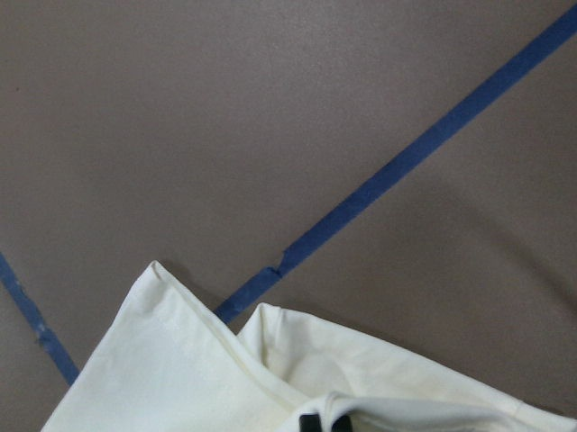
What depth would a depth sensor at the camera report for the point at column 555, row 238?
a. 0.49m b. 0.18m c. 0.11m d. 0.30m
Answer: b
Estimate the camera's range to the point at column 100, row 236.
a. 0.02m b. 0.11m c. 0.23m d. 0.05m
Answer: c
Checking: how far is the point at column 52, row 44 from my camera right now?
a. 0.52m b. 0.12m c. 0.25m
Answer: c
Tell me the distance from the viewpoint to the point at column 109, row 414.
a. 0.38m b. 0.22m
Answer: b
Which is nearer to the camera, would you say: the point at column 457, row 388 or the point at column 349, row 407?
a. the point at column 349, row 407 b. the point at column 457, row 388
Answer: a
What's the range from the camera to the point at column 200, row 166?
a. 0.11m b. 0.22m
Answer: b
